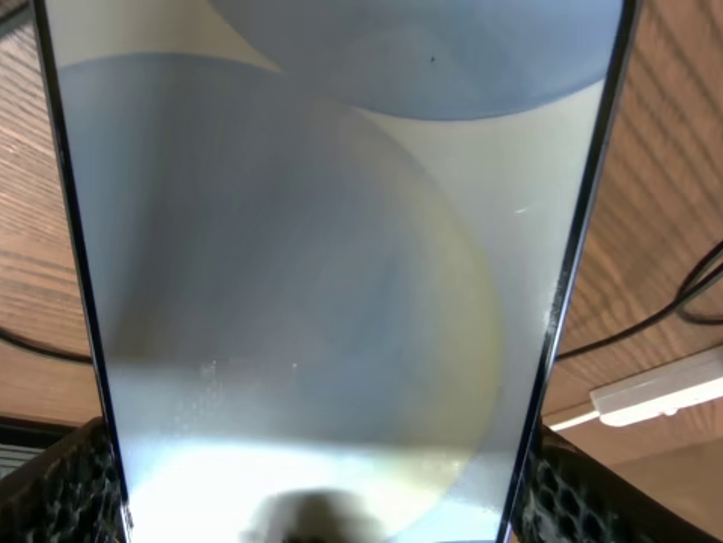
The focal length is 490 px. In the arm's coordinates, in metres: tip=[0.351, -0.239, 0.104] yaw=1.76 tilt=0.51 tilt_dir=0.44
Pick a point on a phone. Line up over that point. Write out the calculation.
Phone: pixel (330, 156)
Where the gripper would land: (322, 446)
Error right in the picture ≈ 0.005 m
Error up in the picture ≈ 0.052 m
Picture right, in the arm's axes = (cos(yaw), sin(yaw)) = (cos(1.76), sin(1.76)) = (-0.188, 0.982)
Picture up, in the arm's axes = (-sin(yaw), cos(yaw)) = (-0.982, -0.188)
Move = error right · picture right + error up · picture up = 0.005 · (-0.188, 0.982) + 0.052 · (-0.982, -0.188) = (-0.052, -0.005) m
Target = tip + move = (0.351, -0.239) + (-0.052, -0.005) = (0.299, -0.244) m
Distance to move = √((-0.052)² + (-0.005)²) = 0.052 m
Already lined up (within 0.02 m)? 0.052 ≥ 0.02, so no
